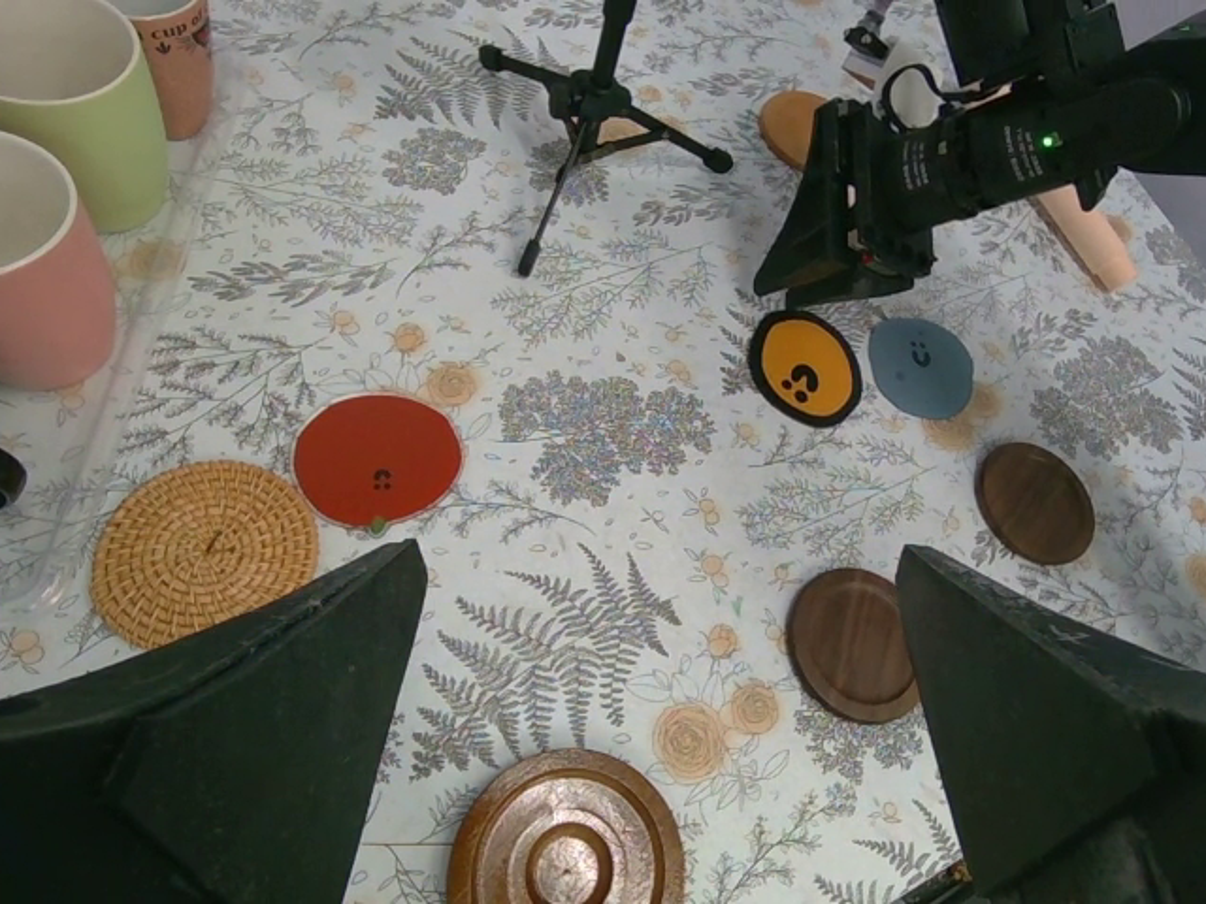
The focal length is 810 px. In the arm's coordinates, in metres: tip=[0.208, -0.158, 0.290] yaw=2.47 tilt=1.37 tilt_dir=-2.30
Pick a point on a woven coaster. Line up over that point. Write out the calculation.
Woven coaster: pixel (208, 550)
Going straight down, the gripper lands at: (499, 764)
Gap right in the image ~ -0.150 m
Gap up in the image ~ 0.090 m
Image right, in the arm's axes = (cos(yaw), sin(yaw)) = (cos(2.47), sin(2.47)) = (-0.783, 0.622)
Image up, in the arm's axes = (-sin(yaw), cos(yaw)) = (-0.622, -0.783)
Move = gap right * image right + gap up * image up = -0.150 * (-0.783, 0.622) + 0.090 * (-0.622, -0.783) = (0.061, -0.164) m
New position = tip + move = (0.208, -0.158) + (0.061, -0.164) = (0.269, -0.322) m
Distance to move = sqrt(0.061**2 + (-0.164)**2) = 0.175 m
Lined up before the move (within 0.02 m)? 0.175 >= 0.02, so no
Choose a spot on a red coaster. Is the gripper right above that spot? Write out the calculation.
Red coaster: pixel (379, 443)
Going straight down, the gripper lands at: (499, 764)
Gap right in the image ~ -0.081 m
Gap up in the image ~ 0.162 m
Image right, in the arm's axes = (cos(yaw), sin(yaw)) = (cos(2.47), sin(2.47)) = (-0.783, 0.622)
Image up, in the arm's axes = (-sin(yaw), cos(yaw)) = (-0.622, -0.783)
Move = gap right * image right + gap up * image up = -0.081 * (-0.783, 0.622) + 0.162 * (-0.622, -0.783) = (-0.037, -0.177) m
New position = tip + move = (0.208, -0.158) + (-0.037, -0.177) = (0.171, -0.335) m
Distance to move = sqrt((-0.037)**2 + (-0.177)**2) = 0.181 m
Lined up (within 0.02 m)? 0.181 >= 0.02, so no
